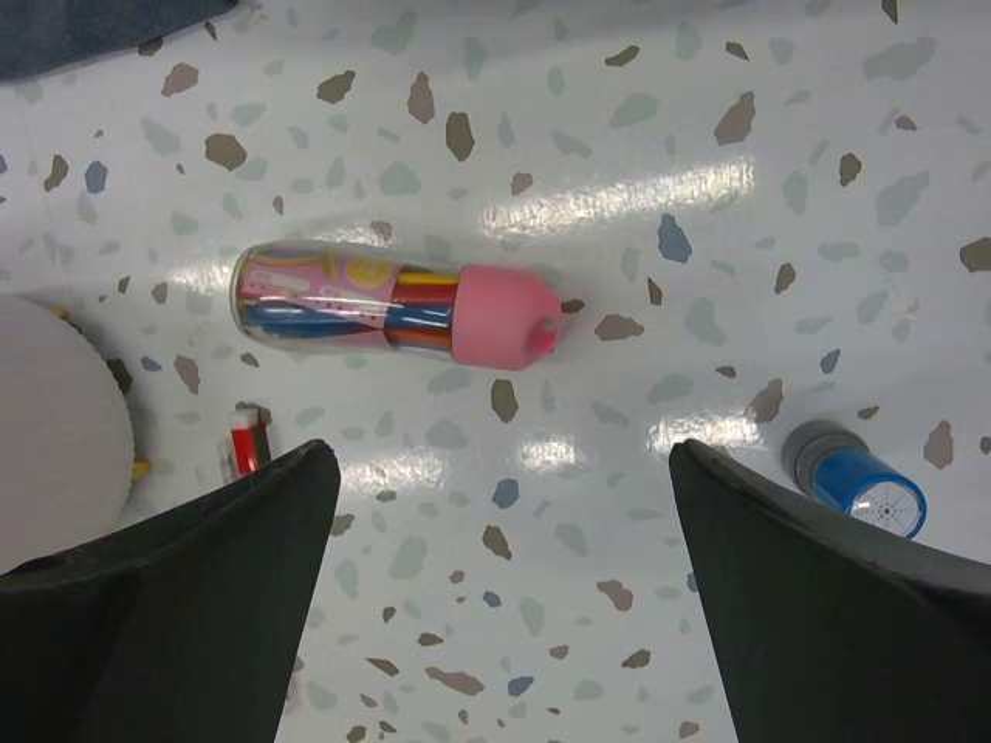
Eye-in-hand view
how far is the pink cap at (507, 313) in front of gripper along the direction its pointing 88 millimeters forward.
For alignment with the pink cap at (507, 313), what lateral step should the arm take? Looks like 1 millimeter right.
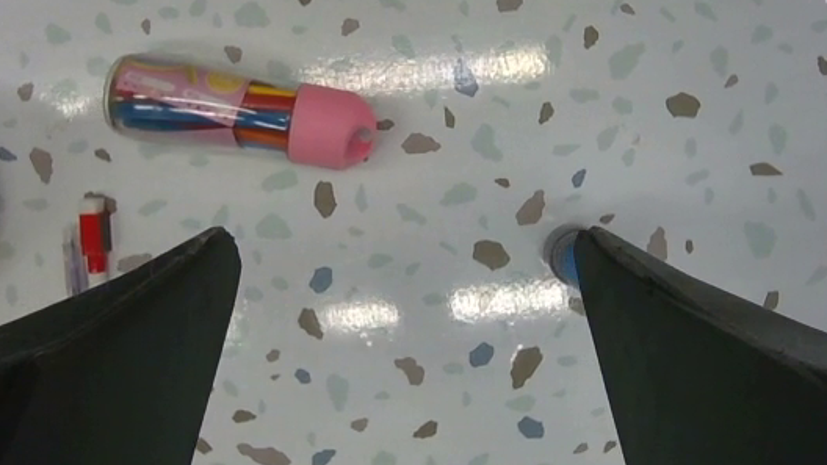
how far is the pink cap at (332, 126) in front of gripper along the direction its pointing 126 millimeters forward.
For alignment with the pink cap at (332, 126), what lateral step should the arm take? Looks like 37 millimeters left.
